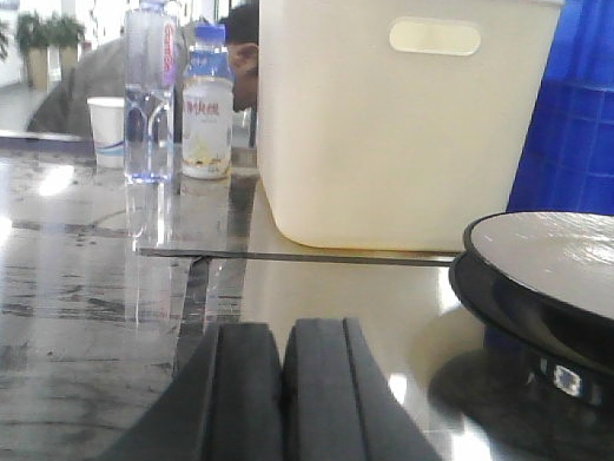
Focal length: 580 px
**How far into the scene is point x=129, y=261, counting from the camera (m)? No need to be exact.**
Around 0.48 m

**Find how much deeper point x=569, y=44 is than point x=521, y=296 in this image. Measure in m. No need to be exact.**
Around 0.24 m

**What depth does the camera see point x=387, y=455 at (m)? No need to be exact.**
Around 0.08 m

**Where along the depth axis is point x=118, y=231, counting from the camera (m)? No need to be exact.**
Around 0.54 m

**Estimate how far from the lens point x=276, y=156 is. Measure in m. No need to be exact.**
Around 0.56 m

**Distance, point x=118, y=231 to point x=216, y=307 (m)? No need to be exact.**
Around 0.18 m

